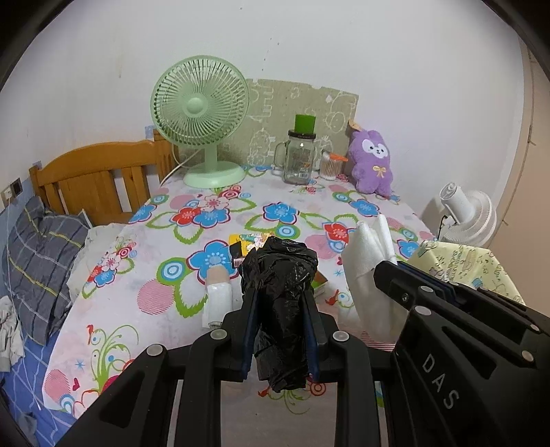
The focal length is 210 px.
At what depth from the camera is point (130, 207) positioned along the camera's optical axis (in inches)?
26.97

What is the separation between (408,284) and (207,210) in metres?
0.395

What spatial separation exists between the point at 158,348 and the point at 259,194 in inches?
17.70

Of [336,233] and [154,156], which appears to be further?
[154,156]

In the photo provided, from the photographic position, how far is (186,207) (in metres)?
0.422

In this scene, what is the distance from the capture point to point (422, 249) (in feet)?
0.711

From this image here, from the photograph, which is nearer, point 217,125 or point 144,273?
point 144,273

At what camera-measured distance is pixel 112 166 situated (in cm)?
56.2

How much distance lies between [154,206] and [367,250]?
0.447m

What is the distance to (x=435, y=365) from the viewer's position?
0.131 ft

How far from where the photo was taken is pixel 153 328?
20.5cm

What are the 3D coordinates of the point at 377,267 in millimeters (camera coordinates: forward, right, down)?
(124, 64, 17)

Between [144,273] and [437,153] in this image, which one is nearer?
[144,273]

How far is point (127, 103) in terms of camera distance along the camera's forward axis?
461 mm

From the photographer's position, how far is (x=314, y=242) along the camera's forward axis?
362 millimetres

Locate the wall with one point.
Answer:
(344,41)

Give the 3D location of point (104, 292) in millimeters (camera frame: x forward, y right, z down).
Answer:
(226, -253, 77)

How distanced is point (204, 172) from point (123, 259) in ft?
1.077

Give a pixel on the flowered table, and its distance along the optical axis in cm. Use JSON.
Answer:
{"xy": [165, 292], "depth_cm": 25.0}
